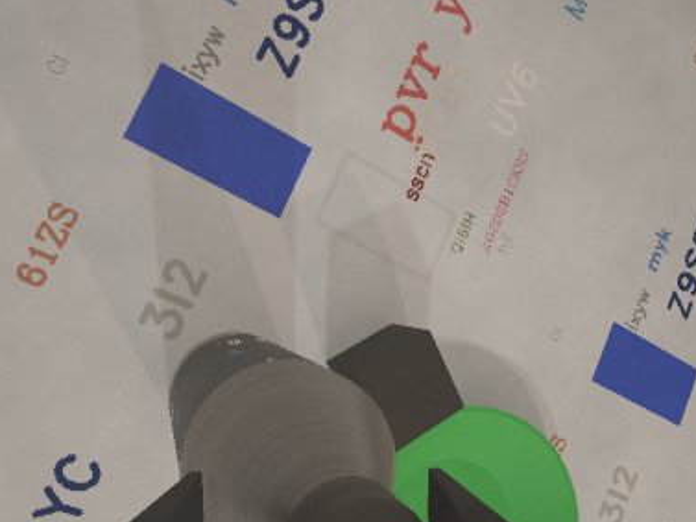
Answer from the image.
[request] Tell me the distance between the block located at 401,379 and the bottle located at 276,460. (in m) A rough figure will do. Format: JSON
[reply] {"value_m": 0.14}
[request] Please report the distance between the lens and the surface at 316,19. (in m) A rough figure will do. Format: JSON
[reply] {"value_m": 0.30}
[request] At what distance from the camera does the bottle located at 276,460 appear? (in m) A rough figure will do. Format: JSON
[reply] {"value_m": 0.13}
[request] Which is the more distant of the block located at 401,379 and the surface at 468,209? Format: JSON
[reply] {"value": "surface at 468,209"}
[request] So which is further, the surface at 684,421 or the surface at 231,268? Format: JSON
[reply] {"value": "surface at 684,421"}
